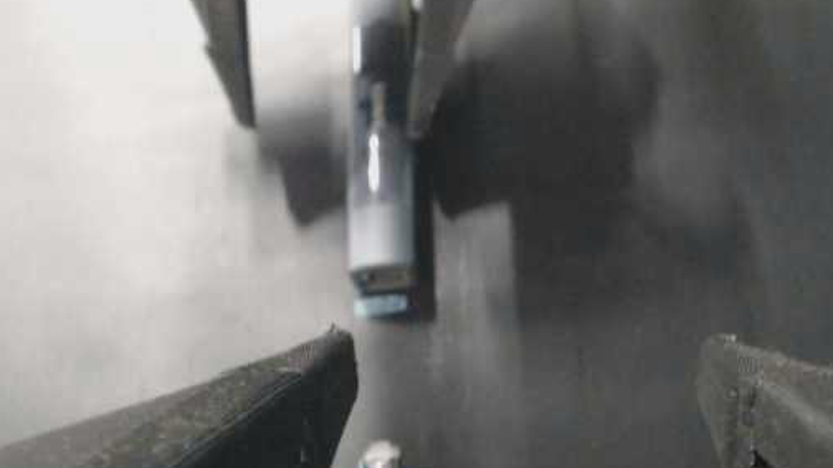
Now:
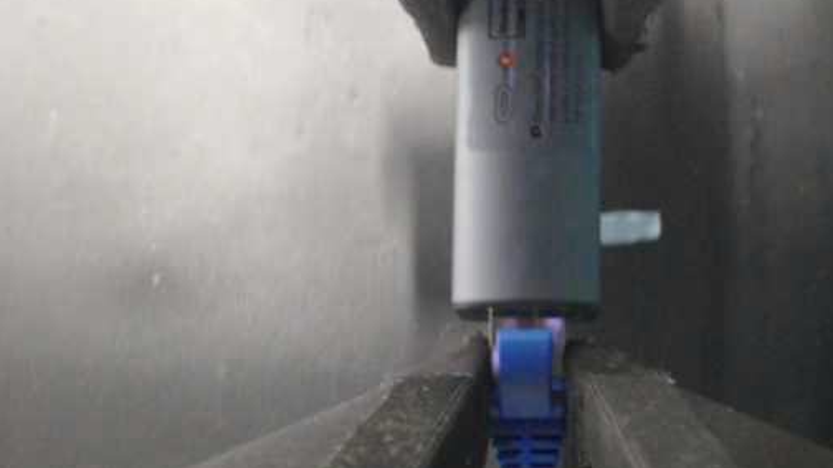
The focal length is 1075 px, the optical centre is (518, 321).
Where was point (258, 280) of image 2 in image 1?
[166, 305]
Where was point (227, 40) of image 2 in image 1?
[148, 164]
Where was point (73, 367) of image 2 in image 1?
[46, 361]
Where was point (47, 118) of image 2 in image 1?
[30, 213]
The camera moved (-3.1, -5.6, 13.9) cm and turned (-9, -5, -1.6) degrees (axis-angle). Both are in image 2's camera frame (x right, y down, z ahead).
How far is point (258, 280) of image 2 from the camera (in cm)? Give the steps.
In image 1: (166, 305)
Lens distortion: small
Without the rotation = (166, 305) rotated by (9, 5, 1.6) degrees = (266, 128)
Parallax in y = 128 - 280 = -152 px
Pixels from centre = 128 - 321 = -193 px
Depth = (focal length * move down - pixels from centre * move ahead) / parallax = (1075 * (-5.6) - (-193) * 13.9) / (-152) = (-6020 - (-2682.7)) / (-152) = -3337.3 / (-152) = 22.0 cm
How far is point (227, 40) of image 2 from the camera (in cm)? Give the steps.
In image 1: (148, 164)
Lens distortion: small
Without the rotation = (148, 164) rotated by (9, 5, 1.6) degrees = (246, -17)
Parallax in y = -17 - 40 = -57 px
Pixels from centre = -17 - 321 = -338 px
Depth = (focal length * move down - pixels from centre * move ahead) / parallax = (1075 * (-5.6) - (-338) * 13.9) / (-57) = (-6020 - (-4698.2)) / (-57) = -1321.8 / (-57) = 23.2 cm
